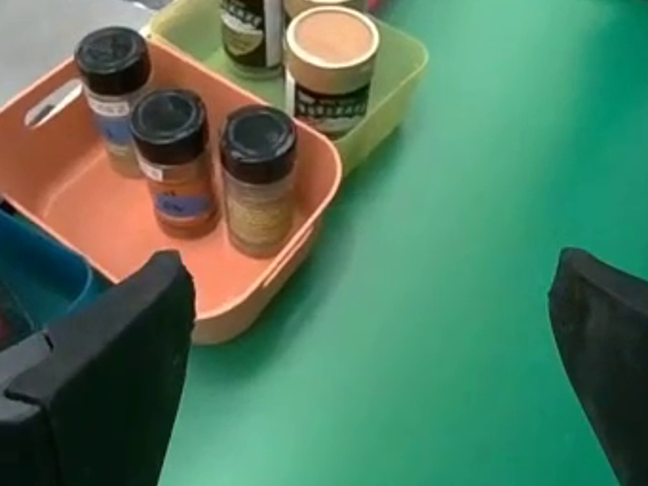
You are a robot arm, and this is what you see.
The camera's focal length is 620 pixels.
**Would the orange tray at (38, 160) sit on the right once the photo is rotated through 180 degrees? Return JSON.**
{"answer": "yes"}

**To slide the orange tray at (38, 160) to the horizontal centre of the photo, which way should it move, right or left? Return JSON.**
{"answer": "right"}

